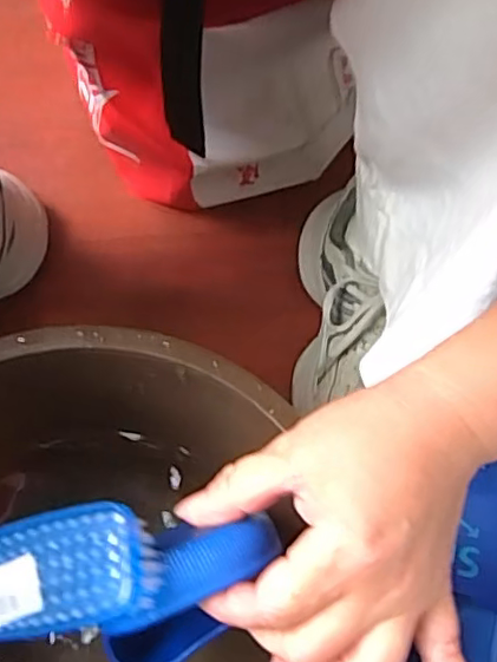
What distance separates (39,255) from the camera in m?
0.588

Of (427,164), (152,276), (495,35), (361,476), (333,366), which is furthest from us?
(152,276)

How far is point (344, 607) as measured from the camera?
0.219 meters

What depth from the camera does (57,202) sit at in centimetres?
63.9

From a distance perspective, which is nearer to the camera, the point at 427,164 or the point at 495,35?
the point at 495,35

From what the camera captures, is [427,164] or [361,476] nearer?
[361,476]

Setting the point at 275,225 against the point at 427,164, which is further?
the point at 275,225

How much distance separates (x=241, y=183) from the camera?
2.142ft

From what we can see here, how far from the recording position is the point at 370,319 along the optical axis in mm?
505

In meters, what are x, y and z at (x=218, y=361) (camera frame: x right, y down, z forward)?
(-0.017, 0.019, 0.369)

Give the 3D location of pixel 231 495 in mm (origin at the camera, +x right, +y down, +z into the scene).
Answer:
(-6, 62, 245)

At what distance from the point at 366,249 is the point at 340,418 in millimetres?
250

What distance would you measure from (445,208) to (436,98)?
89 millimetres

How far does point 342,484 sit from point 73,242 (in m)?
0.464

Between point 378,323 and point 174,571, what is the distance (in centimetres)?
31.0

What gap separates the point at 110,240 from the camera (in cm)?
63.4

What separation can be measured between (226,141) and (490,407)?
0.408m

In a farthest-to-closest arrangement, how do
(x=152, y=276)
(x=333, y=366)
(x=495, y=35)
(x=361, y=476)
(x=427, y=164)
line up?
(x=152, y=276)
(x=333, y=366)
(x=427, y=164)
(x=495, y=35)
(x=361, y=476)

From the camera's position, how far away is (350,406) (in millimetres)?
248

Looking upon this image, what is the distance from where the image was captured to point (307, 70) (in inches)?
23.96

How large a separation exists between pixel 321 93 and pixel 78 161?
0.746 ft

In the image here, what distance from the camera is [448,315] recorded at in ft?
1.116

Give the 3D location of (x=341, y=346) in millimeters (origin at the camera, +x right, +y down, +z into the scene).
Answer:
(67, 15, 515)
